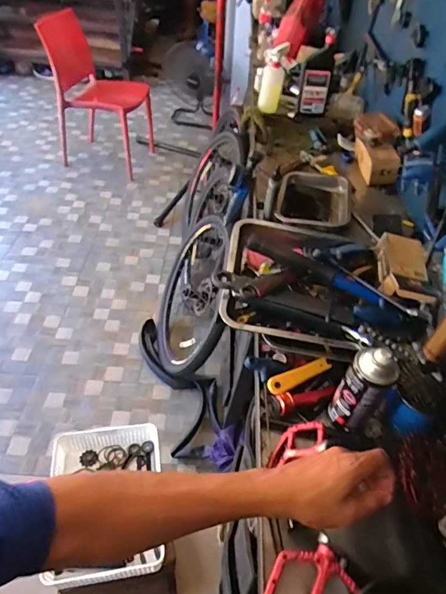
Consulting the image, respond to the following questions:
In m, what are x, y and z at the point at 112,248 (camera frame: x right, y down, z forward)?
(-0.604, -0.263, 2.359)

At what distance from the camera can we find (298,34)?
1.92 meters

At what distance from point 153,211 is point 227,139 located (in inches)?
29.06

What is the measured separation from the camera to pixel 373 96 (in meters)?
1.46

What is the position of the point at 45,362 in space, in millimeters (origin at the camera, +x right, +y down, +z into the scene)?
(-737, 275, 1785)

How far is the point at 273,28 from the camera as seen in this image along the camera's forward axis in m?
2.23

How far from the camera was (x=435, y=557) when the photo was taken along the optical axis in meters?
0.57

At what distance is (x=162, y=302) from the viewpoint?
79.52 inches

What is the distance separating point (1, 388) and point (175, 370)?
70.1cm

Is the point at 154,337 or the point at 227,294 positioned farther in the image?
the point at 154,337

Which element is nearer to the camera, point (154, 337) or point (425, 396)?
point (425, 396)

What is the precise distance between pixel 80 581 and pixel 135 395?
0.88m

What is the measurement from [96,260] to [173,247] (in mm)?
443

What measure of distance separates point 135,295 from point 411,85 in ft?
4.67

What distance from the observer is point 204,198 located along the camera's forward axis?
85.94 inches

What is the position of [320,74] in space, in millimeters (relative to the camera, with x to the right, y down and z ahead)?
(341, -780, 1525)

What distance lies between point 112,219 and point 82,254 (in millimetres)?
397

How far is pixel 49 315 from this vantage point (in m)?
1.96

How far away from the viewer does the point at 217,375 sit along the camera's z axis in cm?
180.1

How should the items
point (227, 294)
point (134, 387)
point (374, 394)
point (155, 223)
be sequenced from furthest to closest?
point (155, 223) → point (134, 387) → point (227, 294) → point (374, 394)

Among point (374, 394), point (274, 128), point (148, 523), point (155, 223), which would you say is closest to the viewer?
point (148, 523)

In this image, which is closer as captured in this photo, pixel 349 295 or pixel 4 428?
pixel 349 295

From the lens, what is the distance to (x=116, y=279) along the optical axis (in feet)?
7.08
